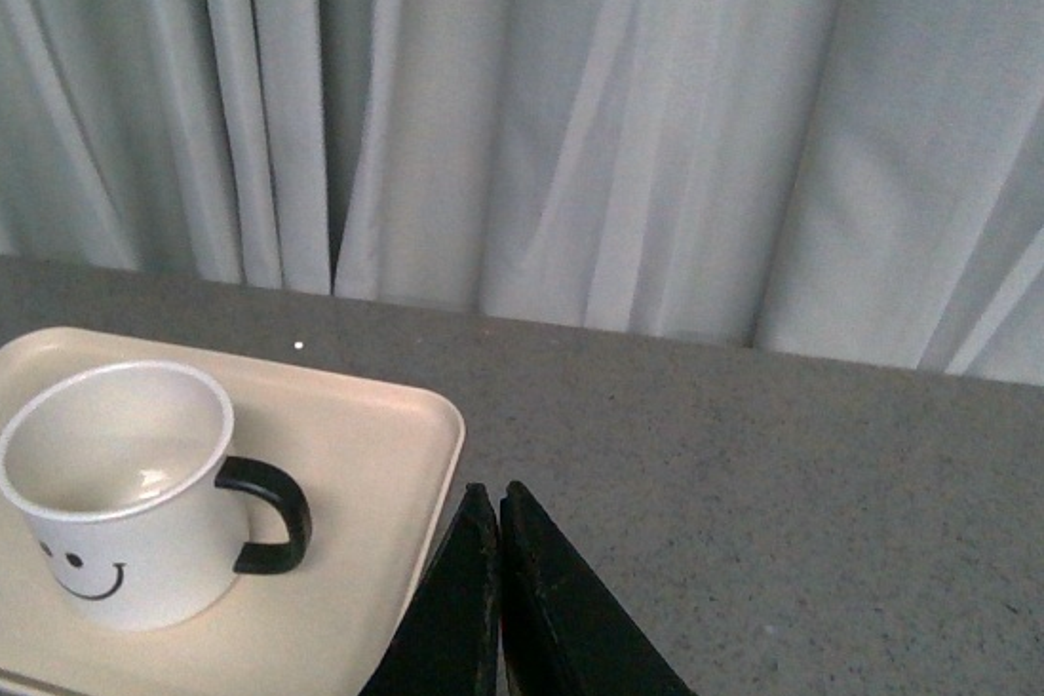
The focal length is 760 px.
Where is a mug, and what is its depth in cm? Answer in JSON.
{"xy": [116, 468], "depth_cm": 35.9}
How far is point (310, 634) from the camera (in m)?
0.329
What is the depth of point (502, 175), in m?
0.465
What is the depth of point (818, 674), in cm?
31.4
